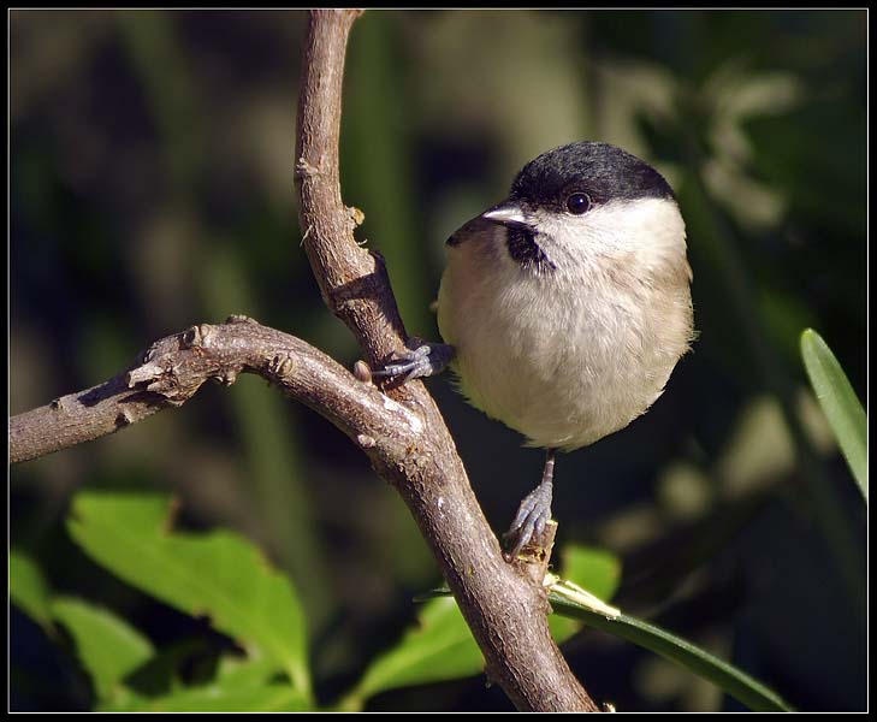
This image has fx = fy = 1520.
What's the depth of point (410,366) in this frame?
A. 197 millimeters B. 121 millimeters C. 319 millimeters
C
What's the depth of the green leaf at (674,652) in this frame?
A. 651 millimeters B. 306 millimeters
B
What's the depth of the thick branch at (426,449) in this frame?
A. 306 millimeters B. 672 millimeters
A
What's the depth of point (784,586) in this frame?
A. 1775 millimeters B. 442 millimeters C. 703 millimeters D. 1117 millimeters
B
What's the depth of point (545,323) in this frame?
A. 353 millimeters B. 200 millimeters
A
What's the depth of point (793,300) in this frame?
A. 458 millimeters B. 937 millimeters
A
